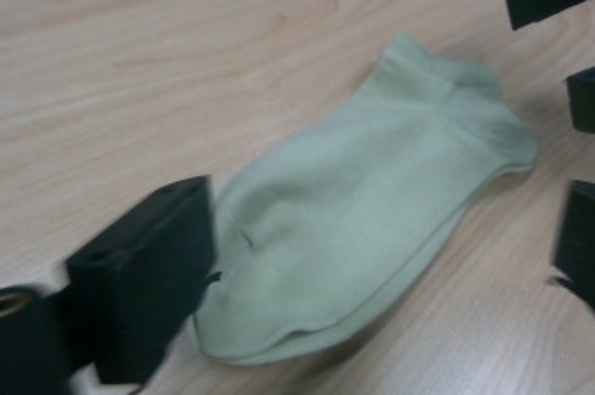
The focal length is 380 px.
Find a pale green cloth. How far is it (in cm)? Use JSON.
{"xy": [338, 214], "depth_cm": 15.9}
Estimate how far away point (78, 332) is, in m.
0.06
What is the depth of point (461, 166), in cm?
19.0
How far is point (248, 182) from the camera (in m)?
0.14
